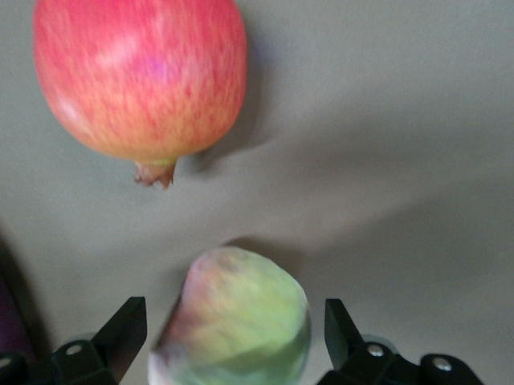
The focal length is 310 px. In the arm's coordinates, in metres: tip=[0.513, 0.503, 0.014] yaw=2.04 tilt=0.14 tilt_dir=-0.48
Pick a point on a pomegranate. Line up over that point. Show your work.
Pomegranate: at (140, 76)
Spot straight below the gripper: (238, 306)
Offset right in the image ≈ -0.017 m
Offset up in the image ≈ 0.107 m
Image right, in the arm's axes = (cos(yaw), sin(yaw)) = (cos(2.04), sin(2.04)) = (-0.452, 0.892)
Image up, in the arm's axes = (-sin(yaw), cos(yaw)) = (-0.892, -0.452)
Move = offset right × image right + offset up × image up = -0.017 × (-0.452, 0.892) + 0.107 × (-0.892, -0.452) = (-0.088, -0.064) m
Goal = tip + move = (0.513, 0.503) + (-0.088, -0.064) = (0.425, 0.439) m
Length of the move = √((-0.088)² + (-0.064)²) = 0.109 m
Already lined up (within 0.02 m)? 0.109 ≥ 0.02, so no
